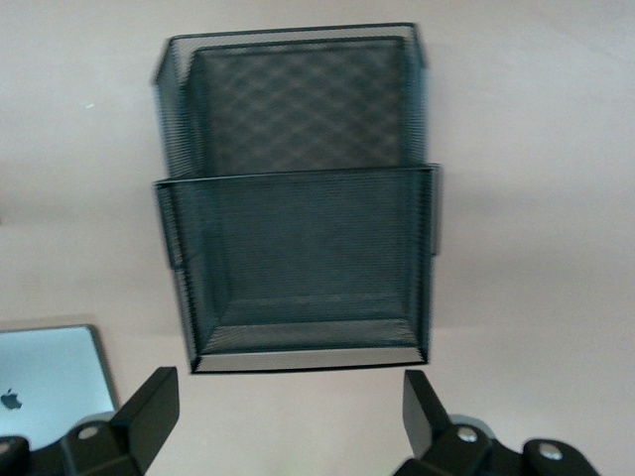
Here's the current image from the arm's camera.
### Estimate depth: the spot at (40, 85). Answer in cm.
45.9 cm.

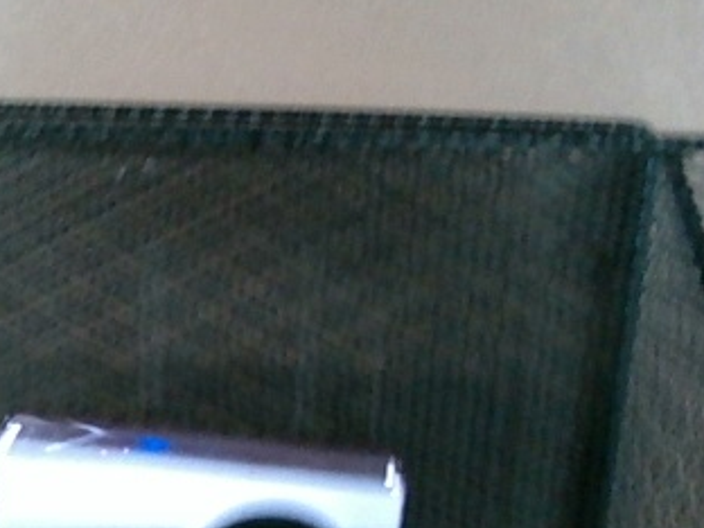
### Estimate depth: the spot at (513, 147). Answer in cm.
22.9 cm.

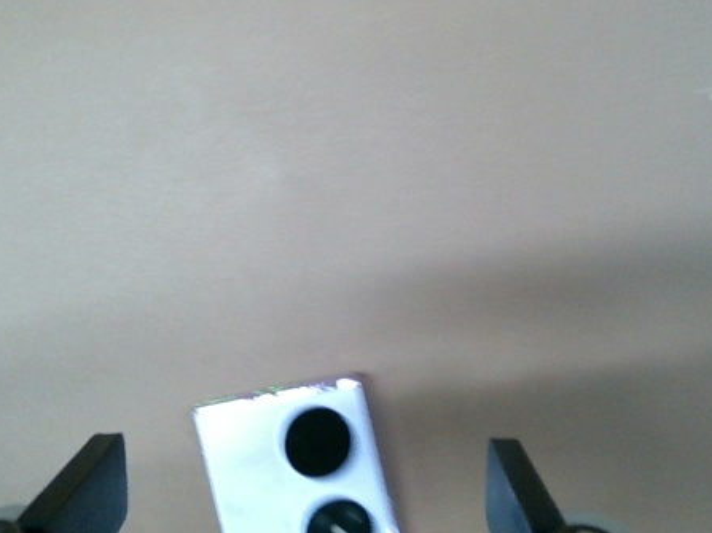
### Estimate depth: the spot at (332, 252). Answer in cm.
27.9 cm.

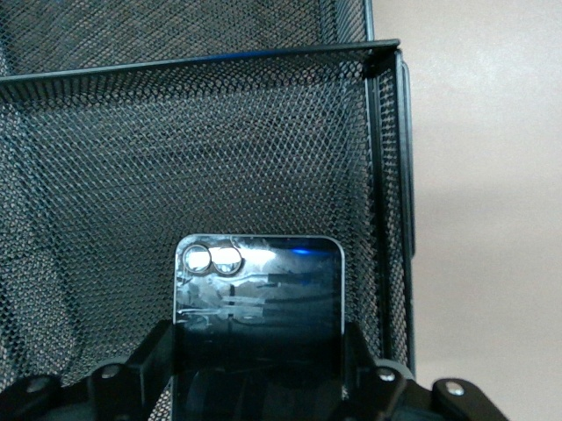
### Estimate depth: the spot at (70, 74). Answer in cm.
11.2 cm.

